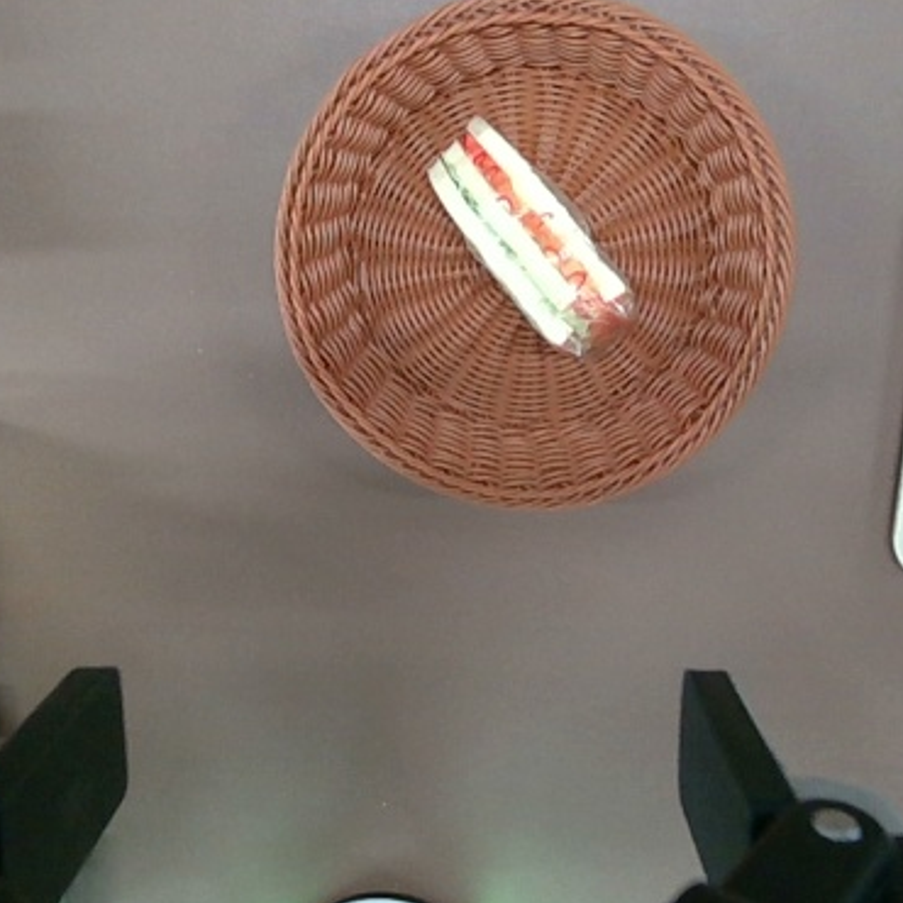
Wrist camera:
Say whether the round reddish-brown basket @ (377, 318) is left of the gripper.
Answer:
Yep
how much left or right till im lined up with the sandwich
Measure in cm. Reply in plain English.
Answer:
4.0 cm right, more or less.
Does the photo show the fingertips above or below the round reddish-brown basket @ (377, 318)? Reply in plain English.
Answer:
The fingertips appear below the round reddish-brown basket @ (377, 318) in the photo.
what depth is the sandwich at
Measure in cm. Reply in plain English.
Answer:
It's roughly 48.9 cm from the lens.
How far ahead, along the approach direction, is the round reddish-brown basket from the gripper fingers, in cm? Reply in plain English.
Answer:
43.9 cm forward.
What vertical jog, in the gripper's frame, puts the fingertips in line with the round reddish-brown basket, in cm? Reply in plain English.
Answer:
Jog 1.9 cm up.
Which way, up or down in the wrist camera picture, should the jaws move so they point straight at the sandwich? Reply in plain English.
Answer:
Needs to go up.
